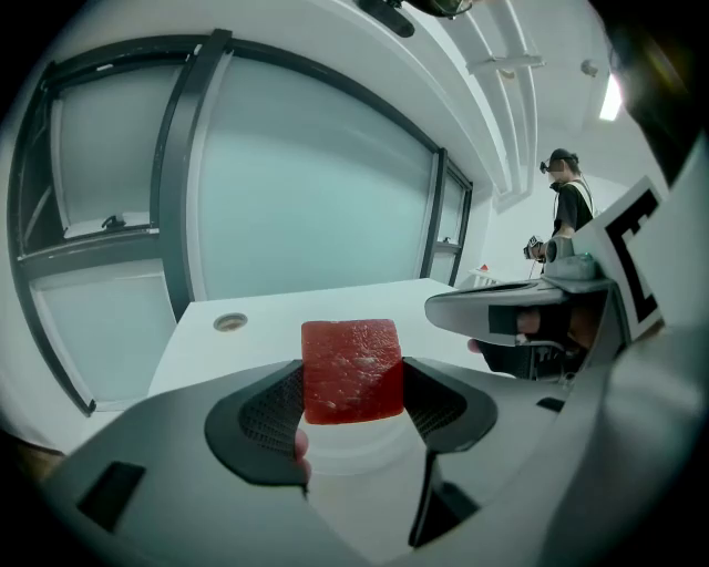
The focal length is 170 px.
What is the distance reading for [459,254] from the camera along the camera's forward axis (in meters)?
1.928

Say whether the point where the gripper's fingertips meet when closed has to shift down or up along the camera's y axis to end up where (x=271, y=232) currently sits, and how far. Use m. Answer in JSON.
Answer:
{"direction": "up", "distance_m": 0.271}

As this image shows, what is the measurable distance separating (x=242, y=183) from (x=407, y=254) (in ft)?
3.950

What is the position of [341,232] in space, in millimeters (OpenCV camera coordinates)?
(-71, -273, 894)

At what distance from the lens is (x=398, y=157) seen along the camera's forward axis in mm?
961

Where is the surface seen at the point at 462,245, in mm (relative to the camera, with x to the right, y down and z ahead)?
(1364, -460, 1880)

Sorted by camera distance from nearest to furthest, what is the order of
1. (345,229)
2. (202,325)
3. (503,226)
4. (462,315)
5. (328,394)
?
1. (328,394)
2. (462,315)
3. (202,325)
4. (345,229)
5. (503,226)

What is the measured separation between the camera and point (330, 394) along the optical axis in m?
0.080

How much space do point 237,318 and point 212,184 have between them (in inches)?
21.82

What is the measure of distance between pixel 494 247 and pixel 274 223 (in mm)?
2937

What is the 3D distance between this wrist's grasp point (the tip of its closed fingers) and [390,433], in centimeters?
13.7

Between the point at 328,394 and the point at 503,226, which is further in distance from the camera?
the point at 503,226

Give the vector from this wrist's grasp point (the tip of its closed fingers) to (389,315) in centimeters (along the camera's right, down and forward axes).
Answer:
(7.8, 3.0, 29.6)

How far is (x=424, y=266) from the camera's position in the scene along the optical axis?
1.450 m

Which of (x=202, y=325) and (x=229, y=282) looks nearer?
(x=202, y=325)

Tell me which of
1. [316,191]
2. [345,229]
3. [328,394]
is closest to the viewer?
[328,394]

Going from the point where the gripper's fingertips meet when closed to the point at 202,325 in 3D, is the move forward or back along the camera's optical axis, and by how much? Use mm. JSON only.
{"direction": "forward", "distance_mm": 144}

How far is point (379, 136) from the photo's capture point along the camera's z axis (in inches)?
32.29

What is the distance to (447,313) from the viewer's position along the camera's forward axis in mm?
115

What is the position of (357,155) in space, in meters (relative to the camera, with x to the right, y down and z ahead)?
(0.014, -0.690, 0.788)

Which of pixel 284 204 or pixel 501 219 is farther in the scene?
pixel 501 219

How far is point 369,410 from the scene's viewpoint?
3.10 inches

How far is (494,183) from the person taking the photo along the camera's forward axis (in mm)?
1481

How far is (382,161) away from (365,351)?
3.733ft

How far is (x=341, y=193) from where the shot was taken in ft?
2.674

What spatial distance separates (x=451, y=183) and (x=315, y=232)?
1584 millimetres

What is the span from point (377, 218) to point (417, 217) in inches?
18.26
